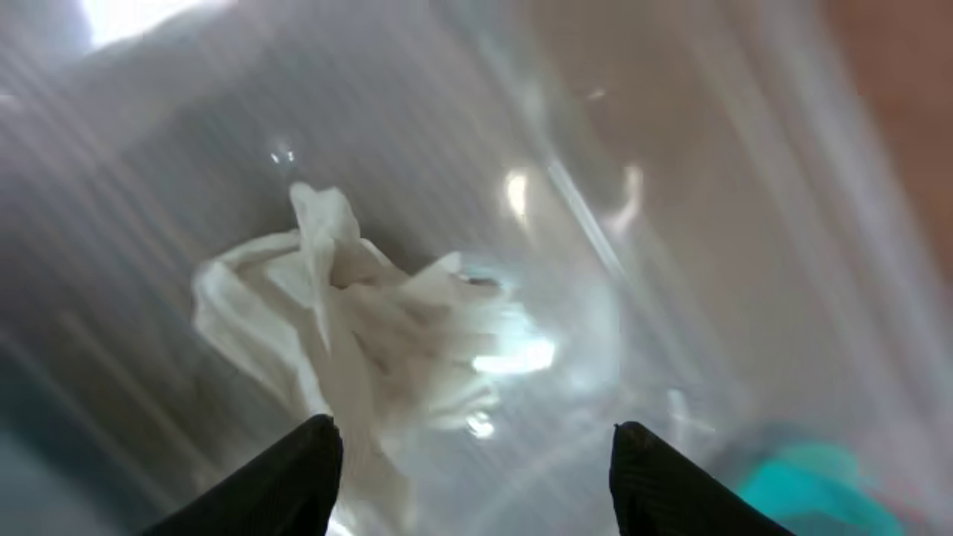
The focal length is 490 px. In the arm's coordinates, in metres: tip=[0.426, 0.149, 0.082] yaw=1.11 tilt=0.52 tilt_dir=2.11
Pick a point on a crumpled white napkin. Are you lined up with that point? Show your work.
Crumpled white napkin: pixel (358, 335)
Spot straight below the gripper: (407, 357)
Error right in the image ≈ -0.018 m
Error up in the image ≈ 0.009 m
Image right, in the arm's axes = (cos(yaw), sin(yaw)) = (cos(1.11), sin(1.11)) = (0.445, 0.896)
Image up, in the arm's axes = (-sin(yaw), cos(yaw)) = (-0.896, 0.445)
Move = error right × image right + error up × image up = -0.018 × (0.445, 0.896) + 0.009 × (-0.896, 0.445) = (-0.016, -0.012) m
New position = tip + move = (0.426, 0.149) + (-0.016, -0.012) = (0.410, 0.137) m
Length of the move = √((-0.016)² + (-0.012)²) = 0.02000 m
Lined up (within 0.02 m)? 0.02000 ≥ 0.02, so no
